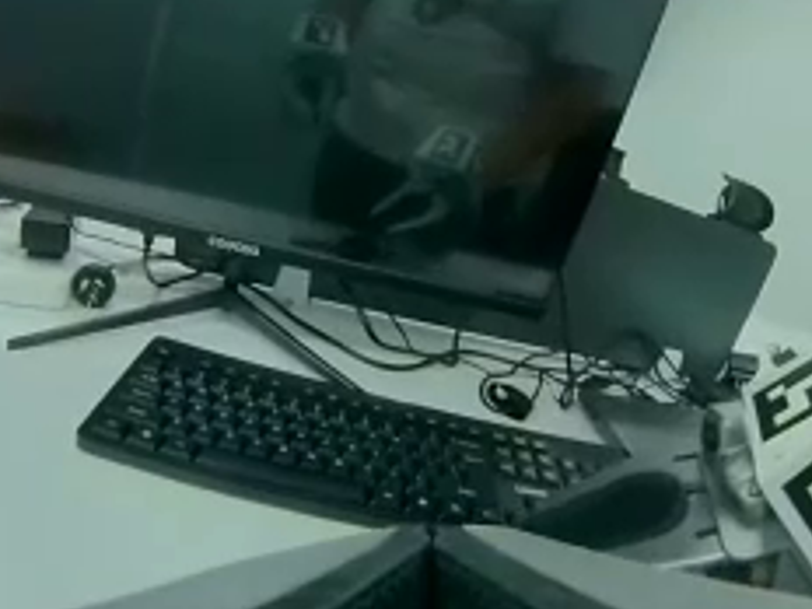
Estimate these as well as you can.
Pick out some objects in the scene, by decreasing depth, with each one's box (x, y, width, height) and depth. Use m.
1. black keyboard: [77, 340, 546, 185], 0.354 m
2. black computer mouse: [522, 466, 168, 87], 0.261 m

